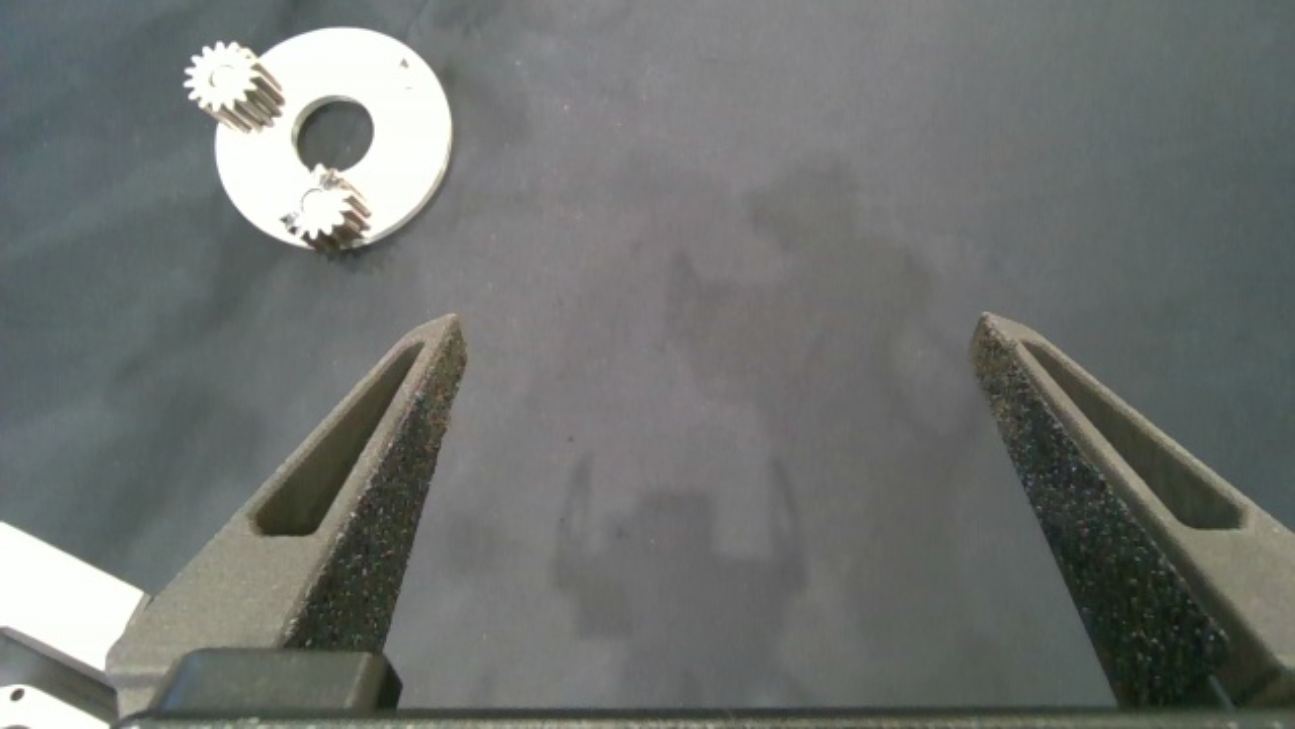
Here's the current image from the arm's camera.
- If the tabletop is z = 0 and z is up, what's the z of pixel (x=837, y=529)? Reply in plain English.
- Relative to the tabletop, the height of pixel (x=837, y=529) is 0 mm.
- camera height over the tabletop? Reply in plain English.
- The lens's height over the tabletop is 361 mm.
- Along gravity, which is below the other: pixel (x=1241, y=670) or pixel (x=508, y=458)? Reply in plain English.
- The one that's lower is pixel (x=508, y=458).
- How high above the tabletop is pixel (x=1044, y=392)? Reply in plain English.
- Relative to the tabletop, the height of pixel (x=1044, y=392) is 259 mm.
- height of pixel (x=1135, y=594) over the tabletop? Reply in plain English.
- Pixel (x=1135, y=594) is 276 mm above the tabletop.
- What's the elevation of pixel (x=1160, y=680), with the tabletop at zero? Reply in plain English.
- Measured up from the tabletop, pixel (x=1160, y=680) is at 279 mm.
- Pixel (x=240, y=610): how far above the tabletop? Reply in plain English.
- Relative to the tabletop, the height of pixel (x=240, y=610) is 290 mm.
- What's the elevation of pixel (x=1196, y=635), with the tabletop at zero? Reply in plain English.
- Measured up from the tabletop, pixel (x=1196, y=635) is at 285 mm.
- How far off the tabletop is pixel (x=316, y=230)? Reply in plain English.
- Measured up from the tabletop, pixel (x=316, y=230) is at 28 mm.
